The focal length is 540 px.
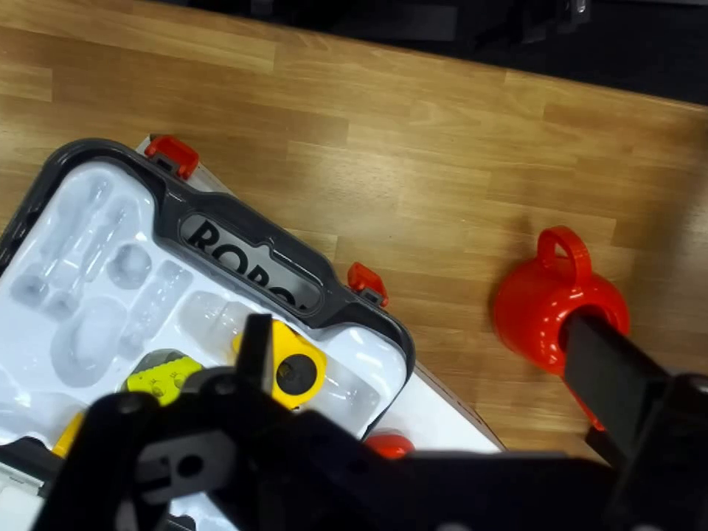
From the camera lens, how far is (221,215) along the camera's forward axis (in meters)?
0.345

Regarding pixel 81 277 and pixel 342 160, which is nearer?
pixel 81 277

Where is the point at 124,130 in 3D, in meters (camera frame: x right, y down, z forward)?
(-0.202, -0.118, 0.464)

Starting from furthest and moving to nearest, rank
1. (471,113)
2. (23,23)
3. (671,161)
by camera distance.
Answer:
(671,161), (471,113), (23,23)

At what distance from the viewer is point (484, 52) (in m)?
0.517

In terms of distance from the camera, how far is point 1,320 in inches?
12.88

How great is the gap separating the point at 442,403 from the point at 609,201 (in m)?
0.284

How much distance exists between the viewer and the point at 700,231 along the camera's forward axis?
1.967ft

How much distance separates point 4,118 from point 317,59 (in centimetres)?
27.3

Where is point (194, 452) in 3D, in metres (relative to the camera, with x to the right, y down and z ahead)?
(-0.033, 0.039, 0.111)

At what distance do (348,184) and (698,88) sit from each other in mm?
367

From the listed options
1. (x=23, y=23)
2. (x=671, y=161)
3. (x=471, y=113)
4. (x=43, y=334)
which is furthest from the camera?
(x=671, y=161)

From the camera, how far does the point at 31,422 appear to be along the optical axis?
0.351m

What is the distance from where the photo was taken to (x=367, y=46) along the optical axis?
491mm

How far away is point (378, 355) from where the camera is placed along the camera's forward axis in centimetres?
38.5

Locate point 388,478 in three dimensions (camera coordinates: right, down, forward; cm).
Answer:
(0.5, 3.2, 8.2)

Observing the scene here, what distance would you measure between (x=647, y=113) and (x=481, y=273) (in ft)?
0.745

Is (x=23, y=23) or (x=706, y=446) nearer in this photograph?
(x=706, y=446)

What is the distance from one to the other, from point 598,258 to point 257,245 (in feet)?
1.282

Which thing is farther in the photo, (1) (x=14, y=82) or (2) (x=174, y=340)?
(1) (x=14, y=82)

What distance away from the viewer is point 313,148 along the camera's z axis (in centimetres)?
50.6

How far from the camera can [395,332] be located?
389 millimetres

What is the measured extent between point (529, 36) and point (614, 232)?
0.728 ft
